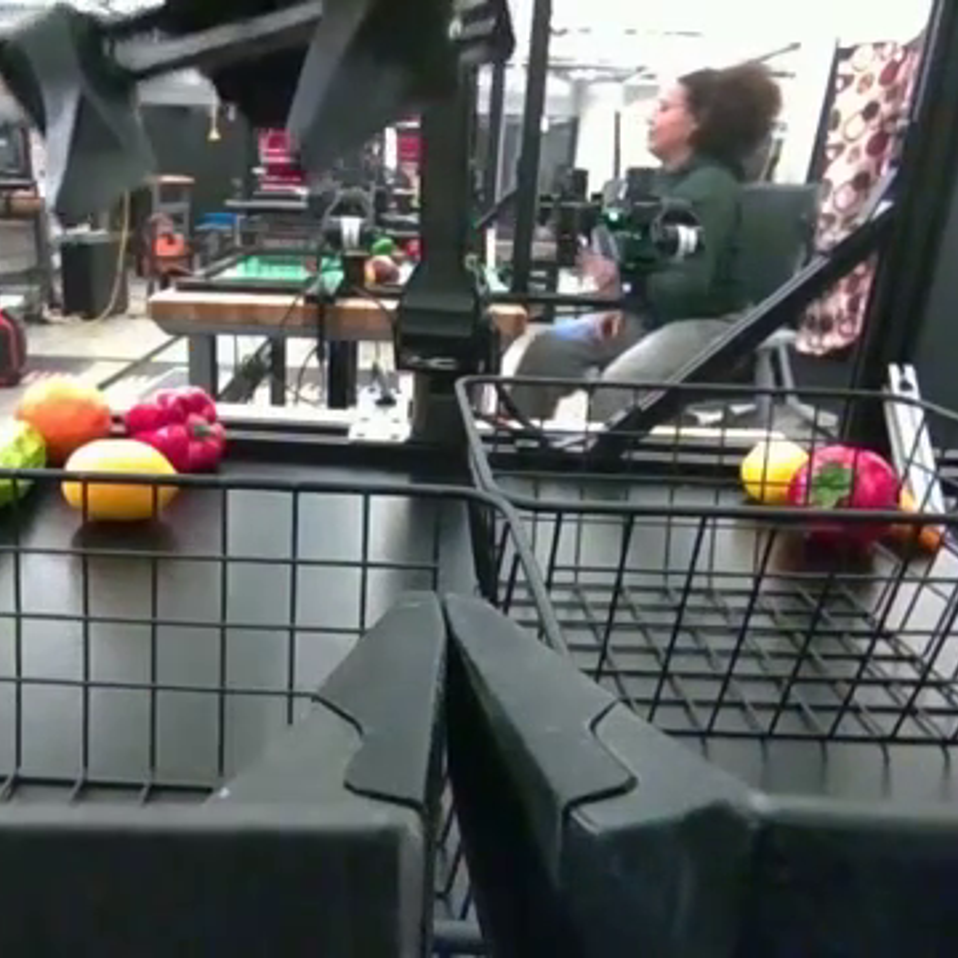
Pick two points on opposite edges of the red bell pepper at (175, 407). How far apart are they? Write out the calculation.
Actual span: about 7.6 cm
Edge pixels: (126, 418), (212, 400)
Span in pixels = sqrt((212 - 126)^2 + (418 - 400)^2) = 88 px
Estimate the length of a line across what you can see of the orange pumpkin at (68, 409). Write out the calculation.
Actual span: about 5.9 cm
Edge pixels: (38, 429), (99, 391)
Span in pixels = sqrt((99 - 38)^2 + (429 - 391)^2) = 72 px
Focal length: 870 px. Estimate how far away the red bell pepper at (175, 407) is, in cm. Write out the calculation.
Distance from the camera = focal length * actual span / span in pixels = 870 * 7.6 / 88 = 75.1 cm
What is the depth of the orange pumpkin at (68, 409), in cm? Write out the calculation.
Distance from the camera = focal length * actual span / span in pixels = 870 * 5.9 / 72 = 71.3 cm
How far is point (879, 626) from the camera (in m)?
0.494
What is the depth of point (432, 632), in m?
0.091
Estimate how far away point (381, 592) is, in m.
0.529
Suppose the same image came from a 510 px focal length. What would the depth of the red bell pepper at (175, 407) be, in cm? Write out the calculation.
Distance from the camera = focal length * actual span / span in pixels = 510 * 7.6 / 88 = 44.0 cm
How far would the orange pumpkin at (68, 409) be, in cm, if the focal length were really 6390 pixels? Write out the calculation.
Distance from the camera = focal length * actual span / span in pixels = 6390 * 5.9 / 72 = 523.6 cm
